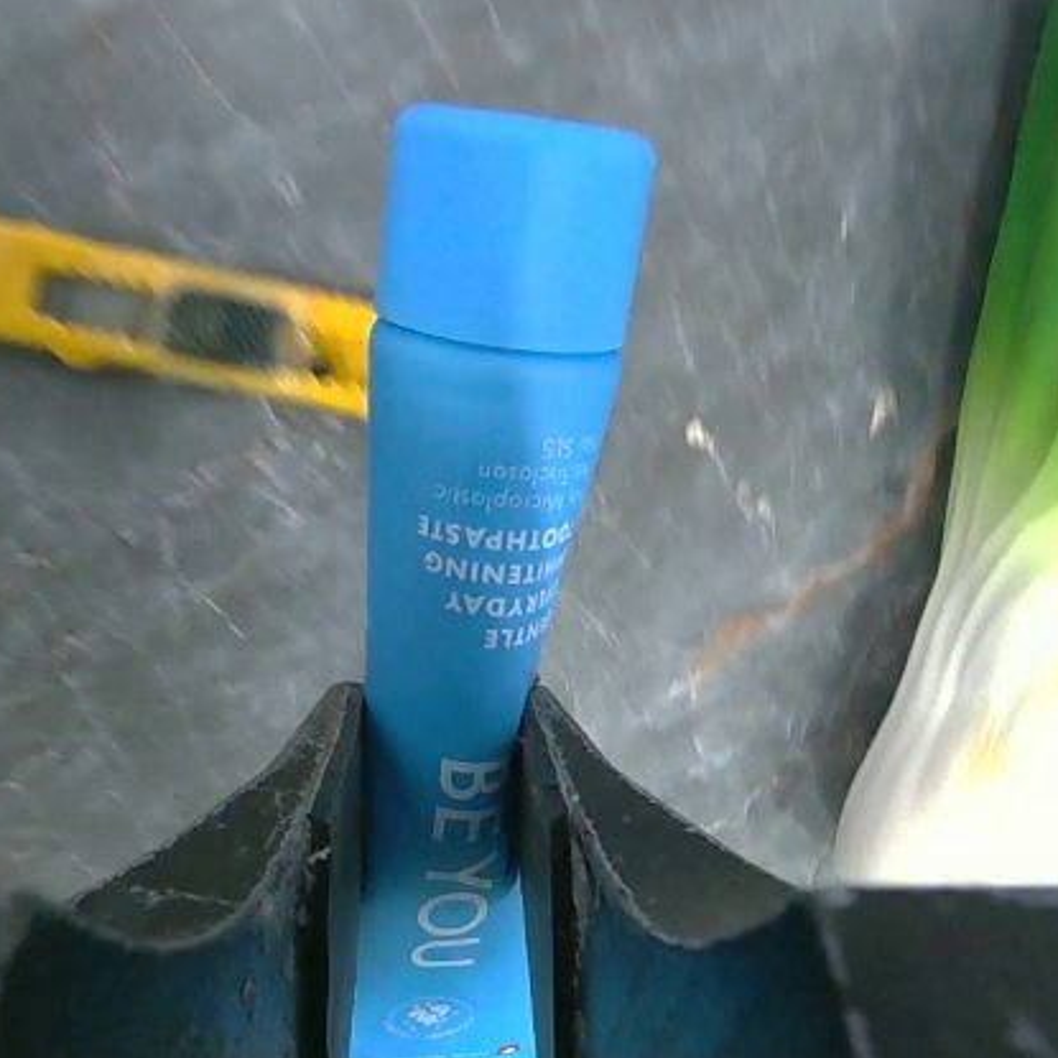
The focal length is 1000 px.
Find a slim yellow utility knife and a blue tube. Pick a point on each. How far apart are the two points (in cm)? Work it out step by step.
Slim yellow utility knife: pixel (3, 281), depth ≈ 19.6 cm
Blue tube: pixel (518, 212), depth ≈ 9.5 cm
Difference in the image plane ≈ 9.9 cm
Depth difference = 19.6 − 9.5 = 10.1 cm
Straight-line distance = √(difference in the image plane² + depth difference²) = √(9.9² + 10.1²) = 14.1 cm
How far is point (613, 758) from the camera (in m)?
0.243
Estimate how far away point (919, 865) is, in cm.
21.5
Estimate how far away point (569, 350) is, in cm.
10.3
